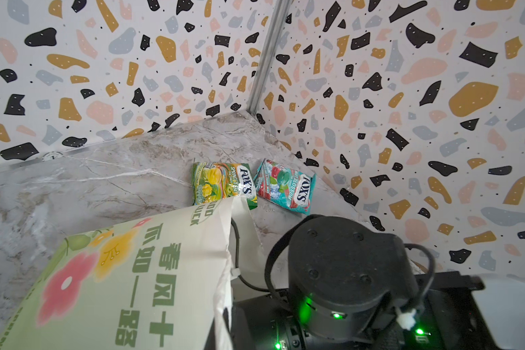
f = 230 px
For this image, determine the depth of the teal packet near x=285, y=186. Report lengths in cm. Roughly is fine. 55 cm
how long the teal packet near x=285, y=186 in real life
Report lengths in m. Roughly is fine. 0.14 m
